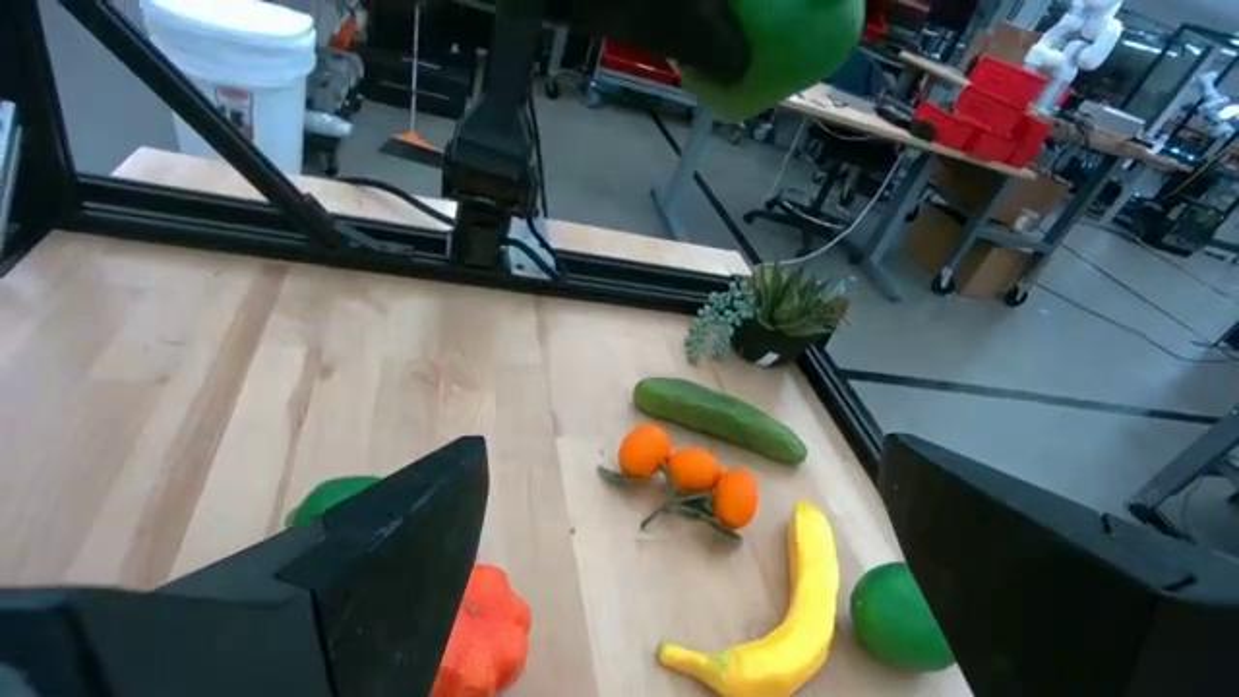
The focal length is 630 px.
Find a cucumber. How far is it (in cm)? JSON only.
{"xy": [672, 399], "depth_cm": 54.9}
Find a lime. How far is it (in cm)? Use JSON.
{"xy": [901, 637], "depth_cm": 40.0}
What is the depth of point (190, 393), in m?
0.436
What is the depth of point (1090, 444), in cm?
254.2
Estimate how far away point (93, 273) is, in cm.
50.1
